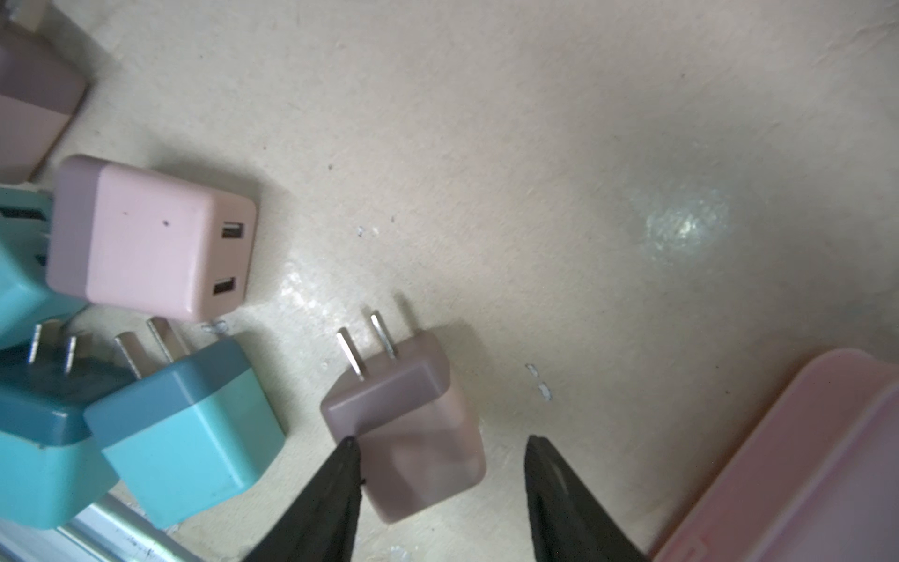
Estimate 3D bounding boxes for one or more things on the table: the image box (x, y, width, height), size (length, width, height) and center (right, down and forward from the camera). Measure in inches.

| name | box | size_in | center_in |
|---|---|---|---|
| pink usb wall charger | [47, 155, 210, 167] | [1.8, 1.5, 1.1] | [-3.7, -0.5, 4.1] |
| blue usb wall charger | [85, 318, 200, 210] | [2.4, 1.6, 1.0] | [-3.6, 1.6, 4.4] |

